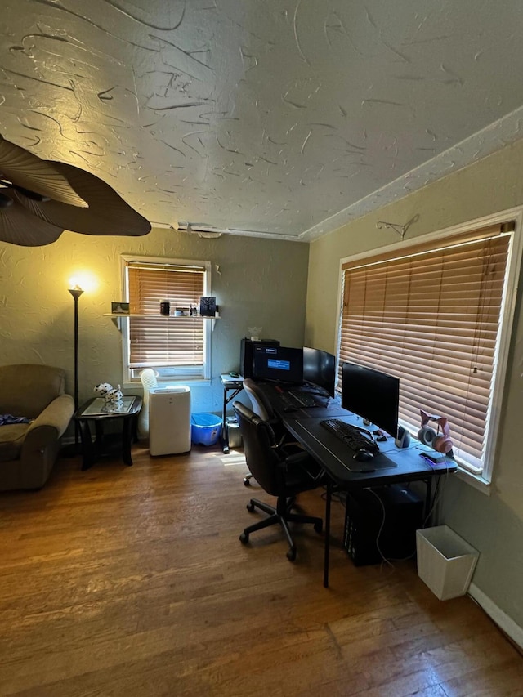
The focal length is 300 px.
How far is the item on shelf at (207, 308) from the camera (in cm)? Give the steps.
Edges: (207, 296), (207, 317)
True span ≈ 24.6 cm
Span in pixels = 317 - 296 = 21 px
Distance = focal length × true span / span in pixels = 300 × 24.6 / 21 = 351.4 cm
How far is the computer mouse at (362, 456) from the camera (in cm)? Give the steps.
Edges: (353, 456), (374, 456)
True span ≈ 12.3 cm
Span in pixels = 374 - 353 = 21 px
Distance = focal length × true span / span in pixels = 300 × 12.3 / 21 = 175.7 cm
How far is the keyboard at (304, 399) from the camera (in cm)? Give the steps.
Edges: (290, 396), (318, 404)
True span ≈ 27.6 cm
Span in pixels = √((318 - 290)² + (404 - 396)²) = 29 px
Distance = focal length × true span / span in pixels = 300 × 27.6 / 29 = 285.5 cm
